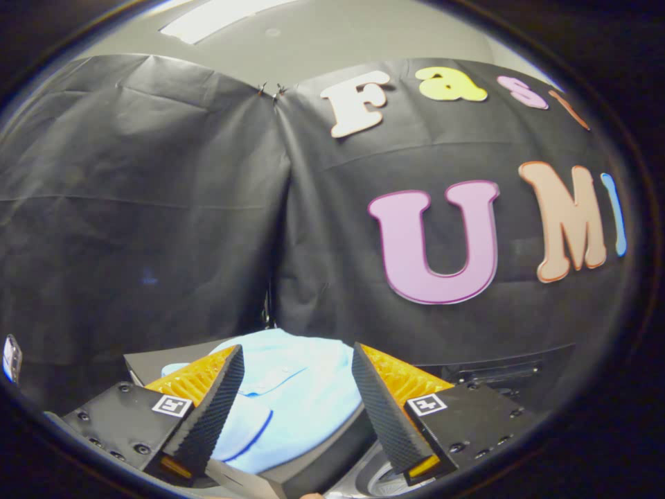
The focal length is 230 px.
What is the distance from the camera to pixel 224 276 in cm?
49.3

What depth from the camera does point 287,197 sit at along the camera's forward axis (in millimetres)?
649

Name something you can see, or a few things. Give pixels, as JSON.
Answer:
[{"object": "light blue garment", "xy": [288, 402]}]

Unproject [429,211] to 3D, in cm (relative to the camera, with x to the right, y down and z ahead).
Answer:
(22.1, -10.0, 47.8)

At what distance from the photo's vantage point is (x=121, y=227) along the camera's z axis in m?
0.314

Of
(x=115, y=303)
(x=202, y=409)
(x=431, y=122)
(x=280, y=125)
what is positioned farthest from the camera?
(x=280, y=125)

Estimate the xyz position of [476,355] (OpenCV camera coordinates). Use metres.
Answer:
(0.354, 0.278, 0.402)

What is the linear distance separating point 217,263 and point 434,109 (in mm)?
744

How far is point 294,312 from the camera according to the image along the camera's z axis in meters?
0.621

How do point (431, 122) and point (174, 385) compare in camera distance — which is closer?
point (174, 385)

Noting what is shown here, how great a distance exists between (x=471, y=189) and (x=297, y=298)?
0.552 metres

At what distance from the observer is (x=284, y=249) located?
25.28 inches

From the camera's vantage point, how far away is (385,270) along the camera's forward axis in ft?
1.772

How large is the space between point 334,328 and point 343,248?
25.8 centimetres

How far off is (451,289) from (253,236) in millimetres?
498

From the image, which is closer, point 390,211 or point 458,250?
point 458,250

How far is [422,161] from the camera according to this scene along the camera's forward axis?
0.484 m

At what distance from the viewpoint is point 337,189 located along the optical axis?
612mm
